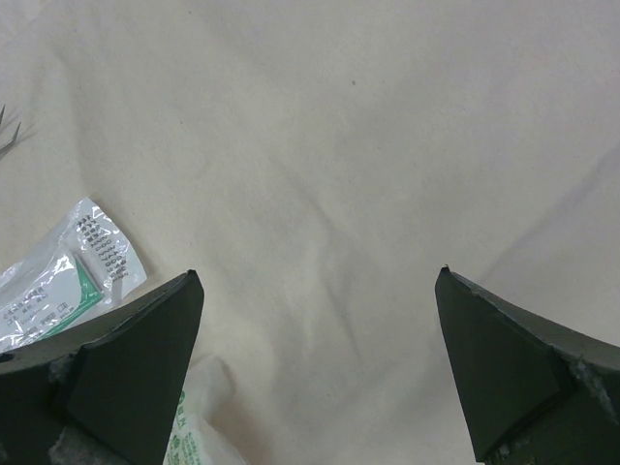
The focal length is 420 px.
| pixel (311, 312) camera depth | 9.6 inches |
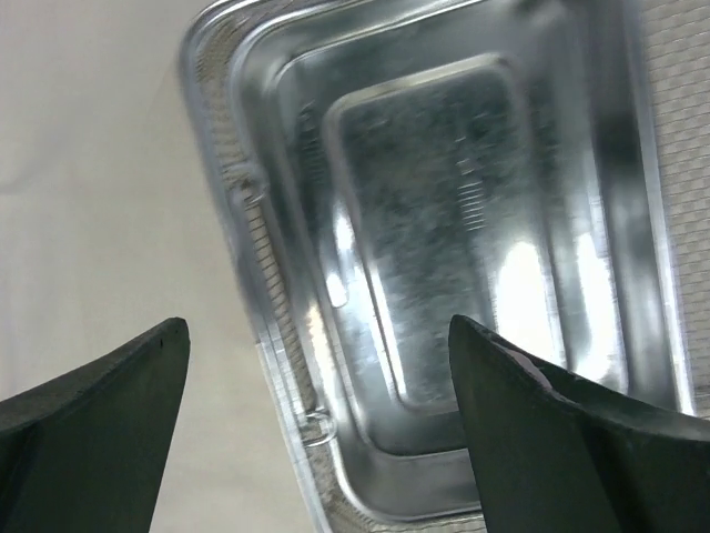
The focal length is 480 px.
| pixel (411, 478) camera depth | 10.6 inches |
